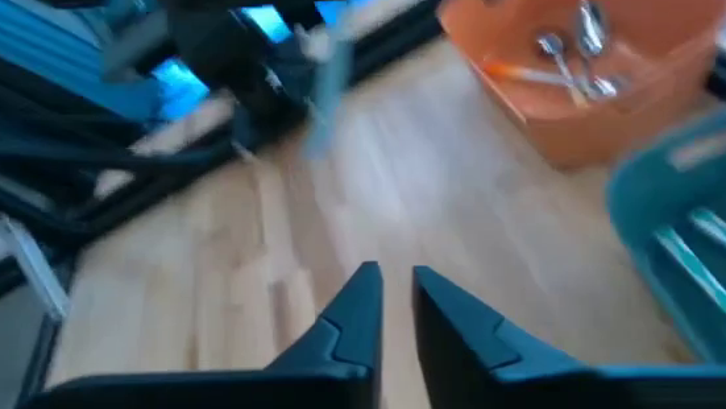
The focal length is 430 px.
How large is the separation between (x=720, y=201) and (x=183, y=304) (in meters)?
0.48

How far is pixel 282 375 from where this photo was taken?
37 millimetres

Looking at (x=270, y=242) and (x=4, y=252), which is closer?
(x=270, y=242)

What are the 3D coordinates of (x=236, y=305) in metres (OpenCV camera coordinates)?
(-0.126, 0.101, 0.426)

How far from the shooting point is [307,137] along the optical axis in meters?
0.52

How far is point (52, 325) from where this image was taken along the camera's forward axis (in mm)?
560

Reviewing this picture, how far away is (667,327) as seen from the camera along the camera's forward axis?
0.25 meters

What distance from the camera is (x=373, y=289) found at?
87mm

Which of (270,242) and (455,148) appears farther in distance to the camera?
(270,242)

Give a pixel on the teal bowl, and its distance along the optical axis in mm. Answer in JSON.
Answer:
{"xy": [716, 239], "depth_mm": 255}

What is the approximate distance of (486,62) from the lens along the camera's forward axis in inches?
17.21

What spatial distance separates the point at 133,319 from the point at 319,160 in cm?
28.1

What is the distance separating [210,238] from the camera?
506 millimetres

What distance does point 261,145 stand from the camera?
0.56 metres

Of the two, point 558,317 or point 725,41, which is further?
point 725,41

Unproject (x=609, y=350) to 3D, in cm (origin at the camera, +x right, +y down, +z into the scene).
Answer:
(15.2, 9.0, 26.1)

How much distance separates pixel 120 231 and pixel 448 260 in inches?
19.49

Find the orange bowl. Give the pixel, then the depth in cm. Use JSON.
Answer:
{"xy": [580, 52], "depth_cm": 39.2}

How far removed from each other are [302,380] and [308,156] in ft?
1.57
